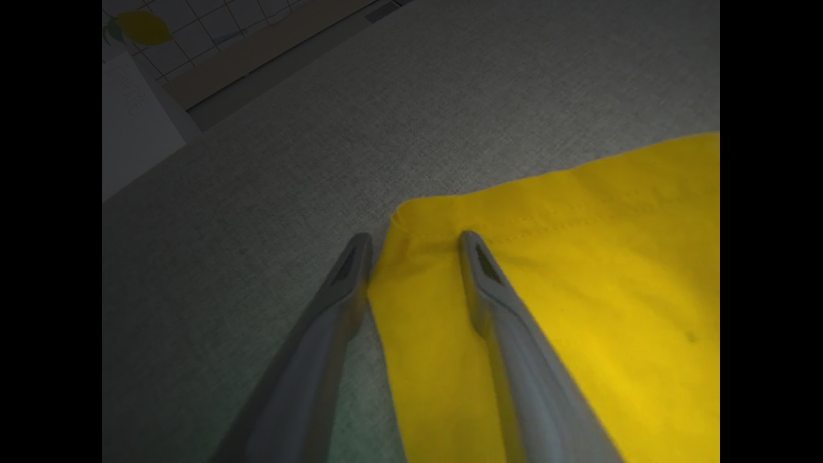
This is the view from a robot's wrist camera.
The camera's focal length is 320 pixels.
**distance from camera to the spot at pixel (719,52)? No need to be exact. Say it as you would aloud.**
Eleven centimetres.

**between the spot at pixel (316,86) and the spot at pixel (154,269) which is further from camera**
The spot at pixel (316,86).

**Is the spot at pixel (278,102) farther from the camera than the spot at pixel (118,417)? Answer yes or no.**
Yes.

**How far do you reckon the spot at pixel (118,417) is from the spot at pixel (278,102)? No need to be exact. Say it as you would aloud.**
Eleven centimetres.

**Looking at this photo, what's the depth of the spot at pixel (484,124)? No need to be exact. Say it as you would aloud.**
Ten centimetres.

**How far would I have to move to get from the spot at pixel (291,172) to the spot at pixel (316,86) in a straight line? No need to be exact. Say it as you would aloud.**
Four centimetres.

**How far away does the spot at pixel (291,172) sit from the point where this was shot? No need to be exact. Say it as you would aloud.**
Ten centimetres.

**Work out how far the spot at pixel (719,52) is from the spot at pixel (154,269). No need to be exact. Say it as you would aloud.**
Twenty-one centimetres.

